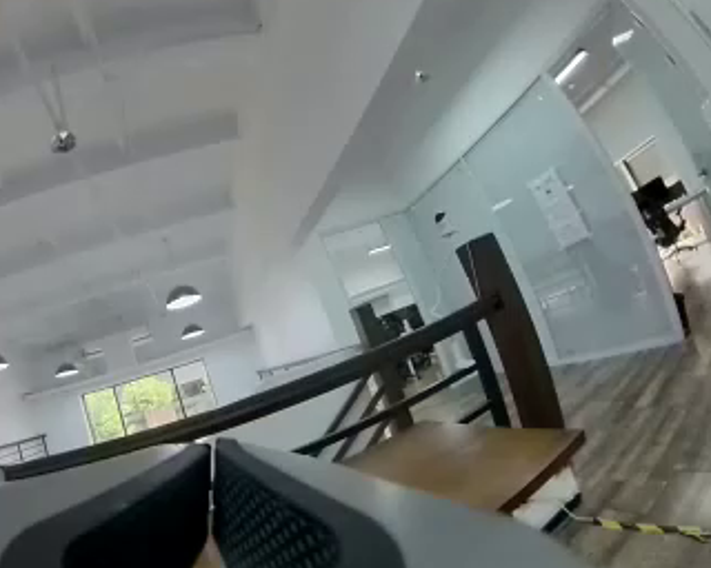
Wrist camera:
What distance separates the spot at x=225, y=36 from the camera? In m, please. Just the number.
2.13
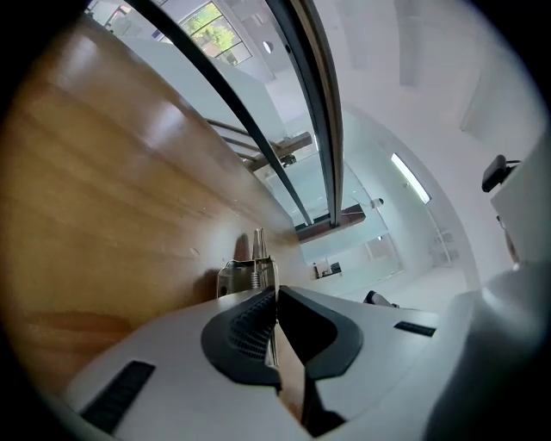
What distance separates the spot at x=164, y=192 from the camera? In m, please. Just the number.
0.09
